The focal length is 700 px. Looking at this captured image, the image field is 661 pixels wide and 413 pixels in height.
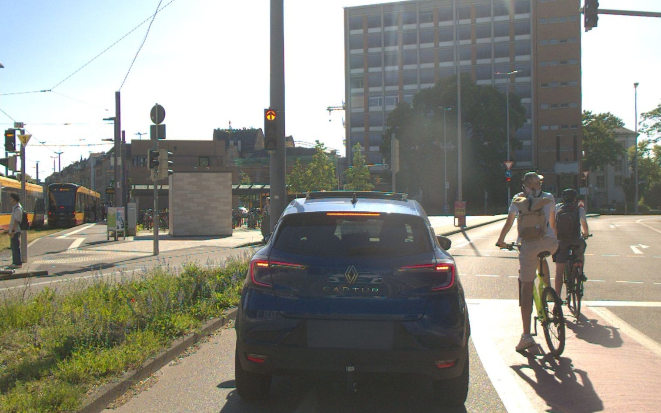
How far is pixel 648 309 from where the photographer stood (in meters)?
10.4

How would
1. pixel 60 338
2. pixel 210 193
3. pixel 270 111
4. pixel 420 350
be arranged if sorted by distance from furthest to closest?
pixel 210 193 > pixel 270 111 > pixel 60 338 > pixel 420 350

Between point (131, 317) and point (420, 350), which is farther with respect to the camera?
point (131, 317)

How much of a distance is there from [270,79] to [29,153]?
591cm

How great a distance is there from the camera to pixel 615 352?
292 inches

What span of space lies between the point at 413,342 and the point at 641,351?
3853mm

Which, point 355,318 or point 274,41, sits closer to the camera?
point 355,318

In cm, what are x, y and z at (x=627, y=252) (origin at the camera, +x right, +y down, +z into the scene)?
(902, 133, 2145)

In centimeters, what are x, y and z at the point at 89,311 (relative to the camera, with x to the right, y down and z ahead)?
(-264, 110, 768)

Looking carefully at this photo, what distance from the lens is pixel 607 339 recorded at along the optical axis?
8.12 meters

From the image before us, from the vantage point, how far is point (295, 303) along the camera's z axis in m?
4.98

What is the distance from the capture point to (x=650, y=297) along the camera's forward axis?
38.4 feet

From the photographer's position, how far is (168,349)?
6.78 metres

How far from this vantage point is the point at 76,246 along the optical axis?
24.8 metres

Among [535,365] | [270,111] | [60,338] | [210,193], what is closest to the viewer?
[60,338]

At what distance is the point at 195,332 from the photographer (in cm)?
763

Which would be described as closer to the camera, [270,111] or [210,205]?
[270,111]

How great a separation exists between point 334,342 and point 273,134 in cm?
954

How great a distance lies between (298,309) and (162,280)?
5.01 m

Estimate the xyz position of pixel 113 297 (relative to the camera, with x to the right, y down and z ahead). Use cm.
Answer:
(-273, 109, 879)

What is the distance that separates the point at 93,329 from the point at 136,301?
1.74m

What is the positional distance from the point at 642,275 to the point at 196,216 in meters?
21.4

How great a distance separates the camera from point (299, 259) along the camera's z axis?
502 centimetres
